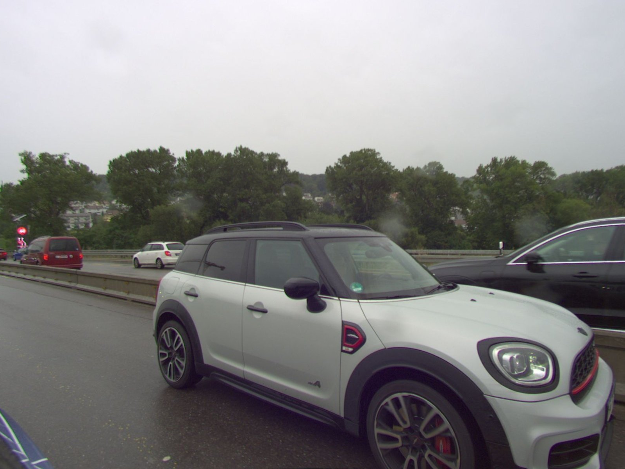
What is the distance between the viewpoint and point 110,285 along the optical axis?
34.8 feet

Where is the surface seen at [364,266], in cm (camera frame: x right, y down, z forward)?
(57, 33, 418)

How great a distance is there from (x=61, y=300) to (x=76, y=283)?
253 centimetres

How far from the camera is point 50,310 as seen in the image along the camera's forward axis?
8.77 m

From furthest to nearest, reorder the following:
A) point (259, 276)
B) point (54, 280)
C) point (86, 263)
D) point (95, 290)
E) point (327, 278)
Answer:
1. point (86, 263)
2. point (54, 280)
3. point (95, 290)
4. point (259, 276)
5. point (327, 278)

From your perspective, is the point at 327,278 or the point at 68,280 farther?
the point at 68,280

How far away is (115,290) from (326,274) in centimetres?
809

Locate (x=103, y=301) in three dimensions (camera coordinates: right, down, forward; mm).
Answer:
(-5301, 1667, 9992)

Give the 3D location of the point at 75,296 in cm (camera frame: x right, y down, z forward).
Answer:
(-668, 170, 1113)

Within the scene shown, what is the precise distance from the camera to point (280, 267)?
4.45 metres

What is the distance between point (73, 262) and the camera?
1793cm

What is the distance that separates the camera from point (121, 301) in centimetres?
990

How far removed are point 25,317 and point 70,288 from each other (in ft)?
16.7

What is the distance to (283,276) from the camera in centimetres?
453

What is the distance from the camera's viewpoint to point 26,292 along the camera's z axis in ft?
40.5

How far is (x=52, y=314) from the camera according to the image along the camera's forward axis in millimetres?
8290

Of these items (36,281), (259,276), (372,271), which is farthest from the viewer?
(36,281)

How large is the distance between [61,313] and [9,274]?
14223 mm

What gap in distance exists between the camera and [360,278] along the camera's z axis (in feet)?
13.8

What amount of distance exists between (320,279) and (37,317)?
6.67 m

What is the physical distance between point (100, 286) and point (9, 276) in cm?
1130

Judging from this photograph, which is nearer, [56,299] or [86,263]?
[56,299]

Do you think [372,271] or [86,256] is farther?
[86,256]
